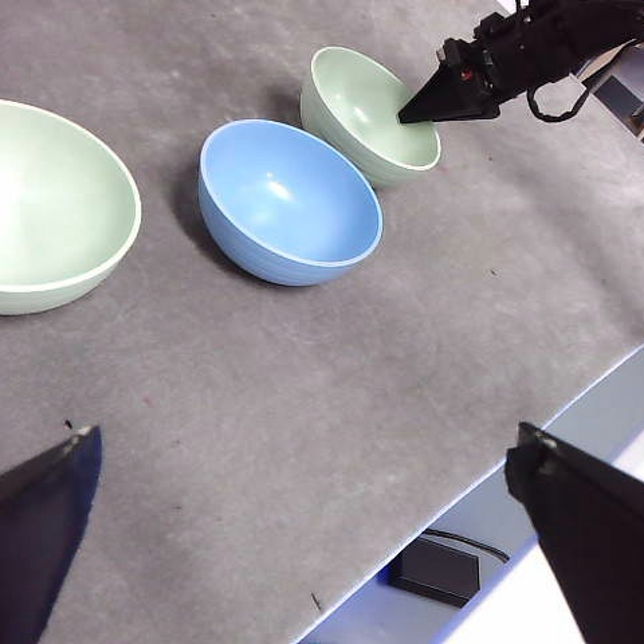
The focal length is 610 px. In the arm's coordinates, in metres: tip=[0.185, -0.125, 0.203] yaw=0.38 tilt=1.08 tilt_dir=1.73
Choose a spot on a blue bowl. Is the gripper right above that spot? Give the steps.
Blue bowl: pixel (289, 201)
Going straight down, the gripper lands at: (141, 642)
Offset right in the picture ≈ 0.060 m
Offset up in the picture ≈ 0.316 m
Picture right, in the arm's axes = (cos(yaw), sin(yaw)) = (cos(0.38), sin(0.38)) = (0.929, 0.371)
Picture up, in the arm's axes = (-sin(yaw), cos(yaw)) = (-0.371, 0.929)
Move = offset right × picture right + offset up × picture up = 0.060 × (0.929, 0.371) + 0.316 × (-0.371, 0.929) = (-0.061, 0.316) m
Goal = tip + move = (0.185, -0.125) + (-0.061, 0.316) = (0.124, 0.191) m
Distance to move = √((-0.061)² + 0.316²) = 0.322 m
Lined up (within 0.02 m)? 0.322 ≥ 0.02, so no
